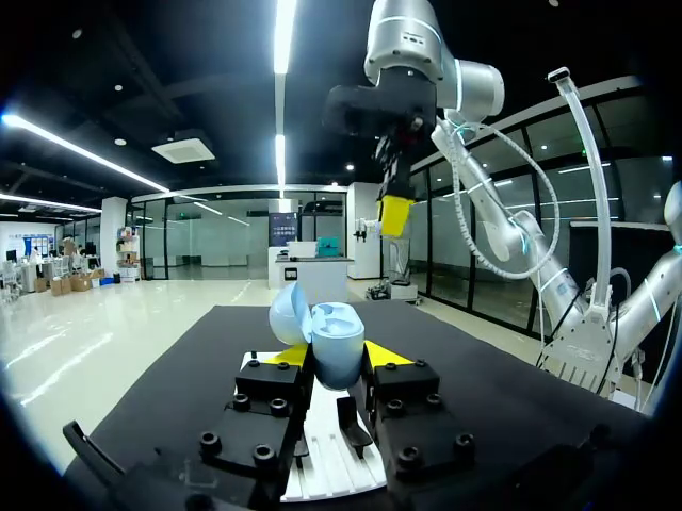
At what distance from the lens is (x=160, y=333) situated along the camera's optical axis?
5.204 ft

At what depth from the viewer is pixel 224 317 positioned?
0.579 metres

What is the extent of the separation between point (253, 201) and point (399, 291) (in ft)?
12.563

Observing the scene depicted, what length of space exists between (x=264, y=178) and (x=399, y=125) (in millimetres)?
5394

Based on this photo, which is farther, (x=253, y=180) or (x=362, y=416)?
(x=253, y=180)

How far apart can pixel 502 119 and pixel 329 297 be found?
3406 mm

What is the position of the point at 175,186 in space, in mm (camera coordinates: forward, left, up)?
(4347, 4352, 1865)

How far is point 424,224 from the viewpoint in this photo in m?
3.652

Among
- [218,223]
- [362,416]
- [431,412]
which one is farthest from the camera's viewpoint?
[218,223]

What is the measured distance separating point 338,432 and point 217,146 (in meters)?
4.439

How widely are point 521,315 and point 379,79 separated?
8.229ft

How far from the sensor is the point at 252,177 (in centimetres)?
470.8

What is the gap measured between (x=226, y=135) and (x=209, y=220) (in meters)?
2.296

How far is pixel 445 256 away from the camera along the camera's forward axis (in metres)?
3.157

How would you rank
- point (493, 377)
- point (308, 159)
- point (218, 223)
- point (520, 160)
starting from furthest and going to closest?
point (218, 223) → point (308, 159) → point (520, 160) → point (493, 377)

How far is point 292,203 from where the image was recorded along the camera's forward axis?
16.001 ft

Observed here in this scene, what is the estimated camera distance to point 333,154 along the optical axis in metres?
4.071

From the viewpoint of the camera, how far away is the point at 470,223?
2.695m

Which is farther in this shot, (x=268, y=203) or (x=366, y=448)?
(x=268, y=203)

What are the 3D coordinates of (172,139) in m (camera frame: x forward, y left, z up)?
(2.325, 2.662, 1.844)

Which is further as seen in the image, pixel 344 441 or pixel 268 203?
pixel 268 203

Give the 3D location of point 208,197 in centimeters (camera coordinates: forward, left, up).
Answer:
(460.2, 331.6, 150.6)

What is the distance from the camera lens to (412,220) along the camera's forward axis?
3.971 m
